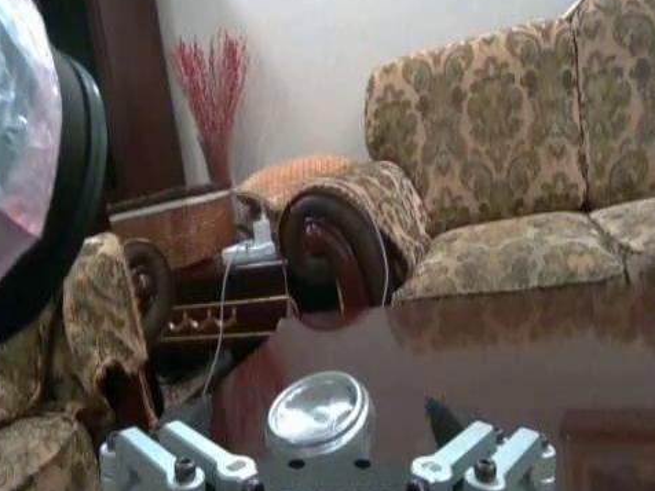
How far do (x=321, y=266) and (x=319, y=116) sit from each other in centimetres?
105.2

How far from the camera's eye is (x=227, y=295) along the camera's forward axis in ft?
5.097

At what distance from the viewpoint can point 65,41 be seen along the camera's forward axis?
2.186 m

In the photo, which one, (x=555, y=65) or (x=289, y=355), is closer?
(x=289, y=355)

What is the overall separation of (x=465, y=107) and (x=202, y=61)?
4.250 ft

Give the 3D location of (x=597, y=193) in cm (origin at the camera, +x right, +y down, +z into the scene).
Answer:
(87.6, -12.7, 152.3)

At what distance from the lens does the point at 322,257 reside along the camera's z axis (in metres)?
1.312

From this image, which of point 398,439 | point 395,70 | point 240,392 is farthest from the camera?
point 395,70

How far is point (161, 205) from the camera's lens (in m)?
1.644

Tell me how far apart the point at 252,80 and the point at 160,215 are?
3.026 ft

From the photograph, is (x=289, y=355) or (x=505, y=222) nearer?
(x=289, y=355)

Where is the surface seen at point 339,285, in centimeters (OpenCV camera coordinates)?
(3.0, 8.8, 131.3)

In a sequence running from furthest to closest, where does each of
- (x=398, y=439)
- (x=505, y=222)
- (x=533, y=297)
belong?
1. (x=505, y=222)
2. (x=533, y=297)
3. (x=398, y=439)

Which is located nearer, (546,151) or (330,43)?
(546,151)

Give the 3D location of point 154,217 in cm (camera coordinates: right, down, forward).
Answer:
(-65.4, -7.8, 164.9)

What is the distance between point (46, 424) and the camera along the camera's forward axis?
30.48 inches

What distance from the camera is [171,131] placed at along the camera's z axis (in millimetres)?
2483

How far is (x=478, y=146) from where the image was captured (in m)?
1.665

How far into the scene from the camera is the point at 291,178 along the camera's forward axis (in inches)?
72.08

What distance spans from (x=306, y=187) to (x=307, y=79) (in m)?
1.031

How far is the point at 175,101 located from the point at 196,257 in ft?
3.779

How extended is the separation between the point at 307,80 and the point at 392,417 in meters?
1.918

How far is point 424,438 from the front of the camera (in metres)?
0.427
